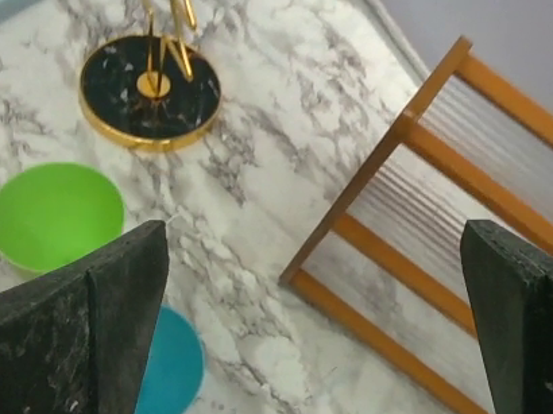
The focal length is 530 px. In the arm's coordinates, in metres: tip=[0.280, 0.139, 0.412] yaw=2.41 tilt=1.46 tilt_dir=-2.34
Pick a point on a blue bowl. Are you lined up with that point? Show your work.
Blue bowl: pixel (173, 376)
Where the gripper would land if lowered straight down: (196, 386)
Error right in the image ~ -0.014 m
Error up in the image ~ 0.008 m
Image right, in the arm's axes = (cos(yaw), sin(yaw)) = (cos(2.41), sin(2.41)) = (-0.744, 0.668)
Image up, in the arm's axes = (-sin(yaw), cos(yaw)) = (-0.668, -0.744)
Move = error right * image right + error up * image up = -0.014 * (-0.744, 0.668) + 0.008 * (-0.668, -0.744) = (0.005, -0.015) m
New position = tip + move = (0.280, 0.139) + (0.005, -0.015) = (0.285, 0.124) m
Distance to move = sqrt(0.005**2 + (-0.015)**2) = 0.016 m
Lined up (within 0.02 m)? 0.016 < 0.02, so yes
